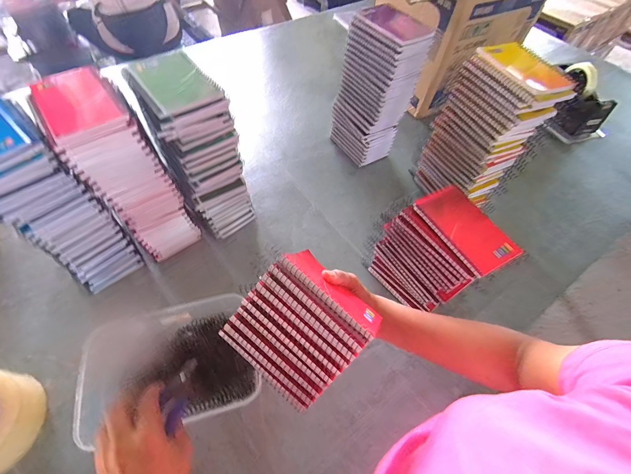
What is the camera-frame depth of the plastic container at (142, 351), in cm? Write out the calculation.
Edge pixels: (71, 431), (261, 377)
True span across the view: about 28.8 cm
Apparent span = sqrt((261 - 71)^2 + (431 - 377)^2) = 198 px
Focal length: about 300 px
Depth = focal length * true span / apparent span = 300 * 28.8 / 198 = 43.6 cm
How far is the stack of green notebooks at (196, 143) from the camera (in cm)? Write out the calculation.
Edge pixels: (157, 55), (238, 231)
True span across the view: about 33.6 cm
Apparent span = sqrt((238 - 157)^2 + (231 - 55)^2) = 194 px
Depth = focal length * true span / apparent span = 300 * 33.6 / 194 = 52.0 cm
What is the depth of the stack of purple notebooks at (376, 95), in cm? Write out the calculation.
Edge pixels: (401, 11), (347, 156)
True span across the view: about 33.0 cm
Apparent span = sqrt((401 - 347)^2 + (156 - 11)^2) = 155 px
Depth = focal length * true span / apparent span = 300 * 33.0 / 155 = 63.9 cm
